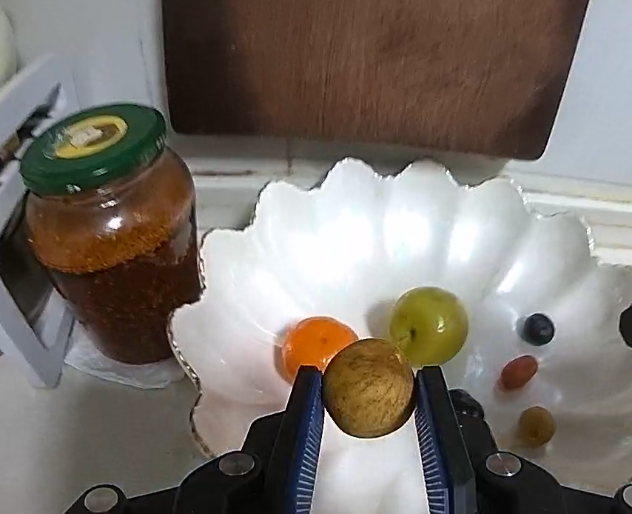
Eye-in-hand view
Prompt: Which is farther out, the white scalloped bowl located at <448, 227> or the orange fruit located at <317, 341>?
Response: white scalloped bowl

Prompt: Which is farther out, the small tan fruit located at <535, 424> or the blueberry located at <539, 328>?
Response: blueberry

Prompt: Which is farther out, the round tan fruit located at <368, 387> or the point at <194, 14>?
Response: point at <194, 14>

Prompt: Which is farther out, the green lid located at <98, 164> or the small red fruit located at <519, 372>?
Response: small red fruit

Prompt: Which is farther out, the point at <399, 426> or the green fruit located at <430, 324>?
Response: green fruit located at <430, 324>

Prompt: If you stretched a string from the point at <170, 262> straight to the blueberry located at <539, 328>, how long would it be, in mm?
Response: 236

